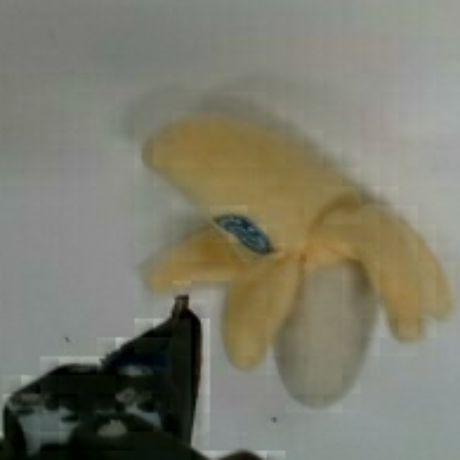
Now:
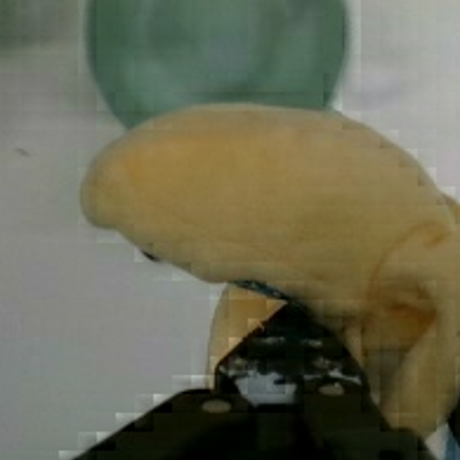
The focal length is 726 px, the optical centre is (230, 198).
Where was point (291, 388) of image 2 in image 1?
on the gripper
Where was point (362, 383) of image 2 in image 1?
on the gripper
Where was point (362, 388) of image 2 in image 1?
on the gripper
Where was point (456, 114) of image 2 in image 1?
out of view
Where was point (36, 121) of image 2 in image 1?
out of view
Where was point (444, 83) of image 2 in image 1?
out of view
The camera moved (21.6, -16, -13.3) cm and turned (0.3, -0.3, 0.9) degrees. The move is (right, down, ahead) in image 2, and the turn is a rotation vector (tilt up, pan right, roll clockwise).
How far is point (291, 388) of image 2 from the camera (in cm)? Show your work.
Match in image 1: it moves with the camera, so can't triangulate
Depth ≈ 11.4 cm
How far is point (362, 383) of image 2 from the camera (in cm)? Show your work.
Match in image 1: it moves with the camera, so can't triangulate
Depth ≈ 12.1 cm
